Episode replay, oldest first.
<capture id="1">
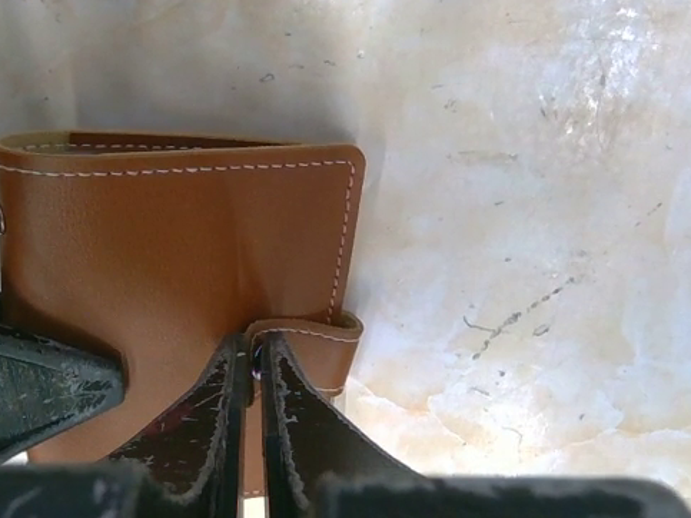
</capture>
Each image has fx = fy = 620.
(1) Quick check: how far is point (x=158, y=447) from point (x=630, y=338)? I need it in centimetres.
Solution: 12.6
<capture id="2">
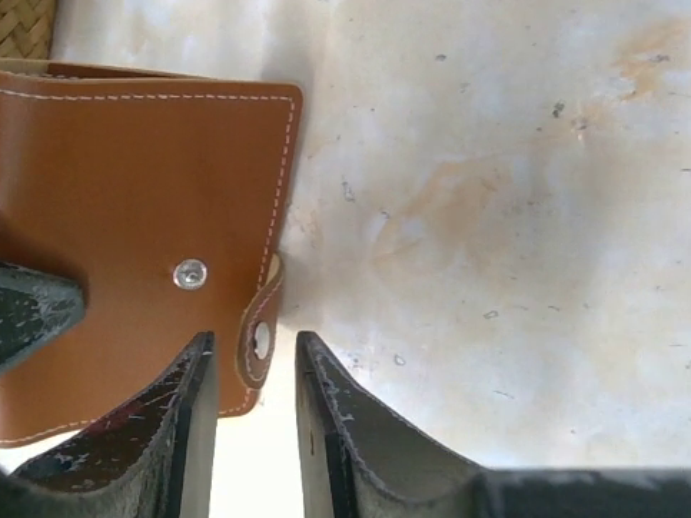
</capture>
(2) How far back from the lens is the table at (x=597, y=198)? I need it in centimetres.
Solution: 13.5
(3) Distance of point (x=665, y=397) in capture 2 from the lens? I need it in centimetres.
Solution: 13.7
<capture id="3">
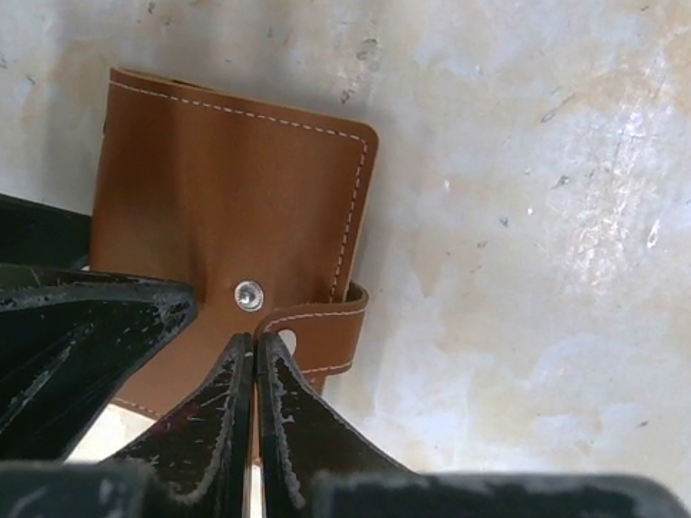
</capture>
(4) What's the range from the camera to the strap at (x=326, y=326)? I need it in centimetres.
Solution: 16.6
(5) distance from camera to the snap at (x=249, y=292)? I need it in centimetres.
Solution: 17.0
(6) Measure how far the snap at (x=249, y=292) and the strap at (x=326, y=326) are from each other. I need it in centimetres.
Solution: 2.4
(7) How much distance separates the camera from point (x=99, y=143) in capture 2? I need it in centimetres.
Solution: 13.1
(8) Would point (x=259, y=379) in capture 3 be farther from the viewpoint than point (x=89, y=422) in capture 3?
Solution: no
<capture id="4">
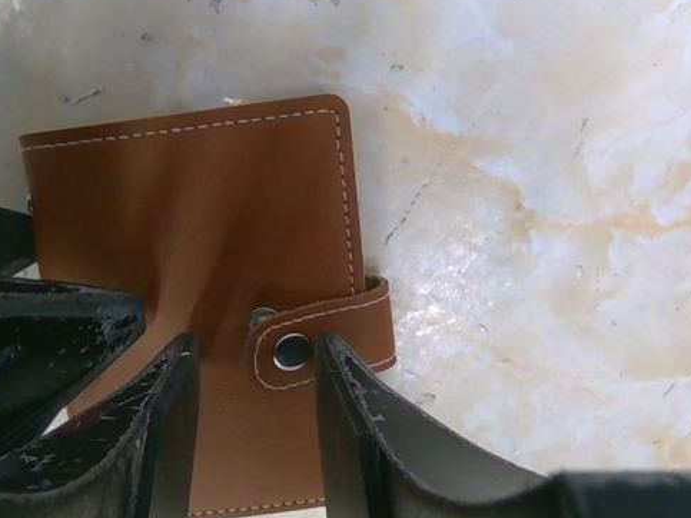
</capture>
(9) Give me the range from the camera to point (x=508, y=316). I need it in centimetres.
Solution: 17.0
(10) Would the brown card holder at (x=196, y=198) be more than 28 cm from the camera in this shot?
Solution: no
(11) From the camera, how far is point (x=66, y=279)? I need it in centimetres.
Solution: 14.4
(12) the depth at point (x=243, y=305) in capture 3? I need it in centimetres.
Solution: 17.1
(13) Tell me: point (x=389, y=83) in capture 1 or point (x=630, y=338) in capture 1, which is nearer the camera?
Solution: point (x=389, y=83) in capture 1
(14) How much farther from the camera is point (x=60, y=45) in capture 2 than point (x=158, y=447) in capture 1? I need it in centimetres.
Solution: 13.0
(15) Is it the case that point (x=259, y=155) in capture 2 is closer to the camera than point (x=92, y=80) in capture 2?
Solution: no
